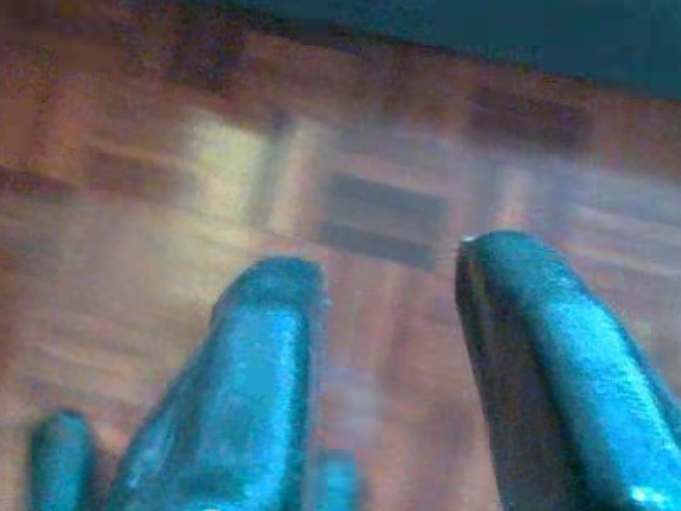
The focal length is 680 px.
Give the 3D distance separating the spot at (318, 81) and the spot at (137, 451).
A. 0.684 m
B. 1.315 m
A
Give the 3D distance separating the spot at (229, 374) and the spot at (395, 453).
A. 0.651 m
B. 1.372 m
A
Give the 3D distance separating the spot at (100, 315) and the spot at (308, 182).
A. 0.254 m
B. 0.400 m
A
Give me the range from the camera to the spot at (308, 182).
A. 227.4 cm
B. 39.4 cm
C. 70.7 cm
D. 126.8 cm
C
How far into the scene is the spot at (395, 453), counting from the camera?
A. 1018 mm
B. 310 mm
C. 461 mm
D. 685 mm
D
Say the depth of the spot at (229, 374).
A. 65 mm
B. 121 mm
A
